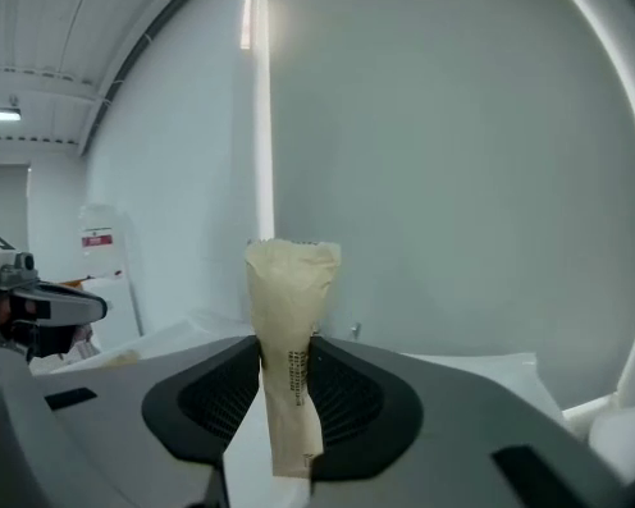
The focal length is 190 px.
### distance the spot at pixel (254, 177) and the paper-wrapped toothbrush at (292, 282)
57.6 centimeters

### What's the depth of the spot at pixel (272, 202) in this frame?
60.8 centimeters

### How far back from the lens is the paper-wrapped toothbrush at (292, 282)?
9.5 centimeters

### Tell me if the spot at pixel (316, 96) is farther away than the spot at pixel (295, 415). Return a boolean.
true

